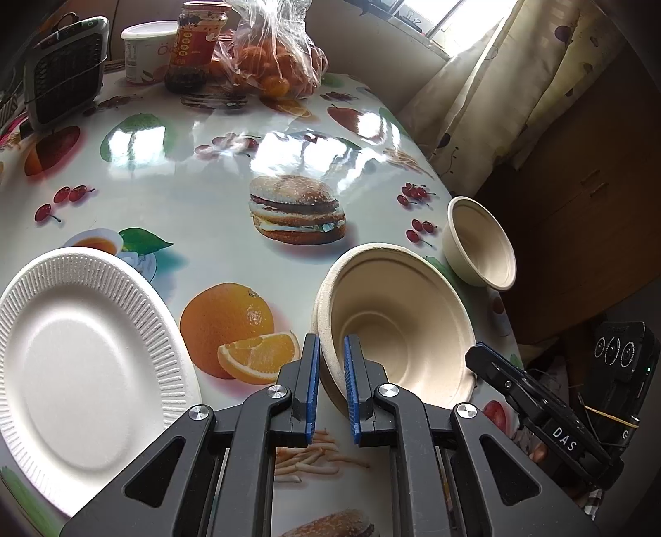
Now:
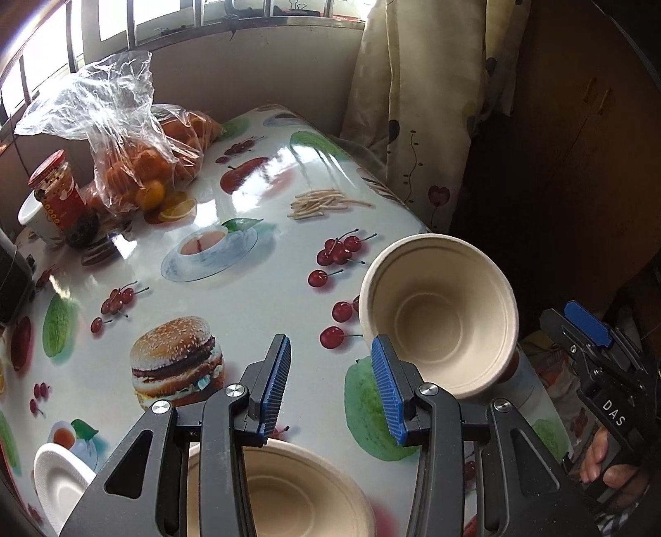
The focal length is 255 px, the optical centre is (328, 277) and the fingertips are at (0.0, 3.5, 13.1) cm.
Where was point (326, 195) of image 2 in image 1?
[407, 157]
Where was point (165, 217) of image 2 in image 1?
[282, 109]
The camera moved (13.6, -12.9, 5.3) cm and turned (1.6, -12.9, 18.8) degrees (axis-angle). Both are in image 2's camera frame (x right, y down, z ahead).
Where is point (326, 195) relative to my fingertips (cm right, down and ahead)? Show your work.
Match in image 1: (407, 157)
Lens distortion: large, but it mostly cancels out here
Without the rotation = (407, 157) rotated by (-1.6, 12.9, -18.8) degrees = (426, 126)
Disparity in x = 426 − 326 = 100 px
Pixels from centre = 426 − 328 = 98 px
Depth = (focal length × move right − pixels from centre × move ahead) / disparity = (255 × 13.6 − 98 × 5.3) / 100 = (3468 − 519.4) / 100 = 2948.6 / 100 = 29.5 cm
Right of the camera ≈ -0.2 cm
Down from the camera ≈ -9.9 cm
Offset = (right, down, depth) − fingertips = (-0.2, -9.9, 29.5) − (0.0, 3.5, 13.1) = (-0.2, -13.4, 16.4) cm
Is that point where the fingertips would close? no
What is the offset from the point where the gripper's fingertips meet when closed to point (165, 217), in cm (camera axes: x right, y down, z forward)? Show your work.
Match in image 1: (282, 109)
Lens distortion: too large to triangulate
Depth ≈ 26.1 cm
Right of the camera ≈ -20.3 cm
Down from the camera ≈ -7.4 cm
Offset = (right, down, depth) − fingertips = (-20.3, -7.4, 26.1) − (0.0, 3.5, 13.1) = (-20.3, -10.9, 13.0) cm
Is that point where the fingertips would close? no
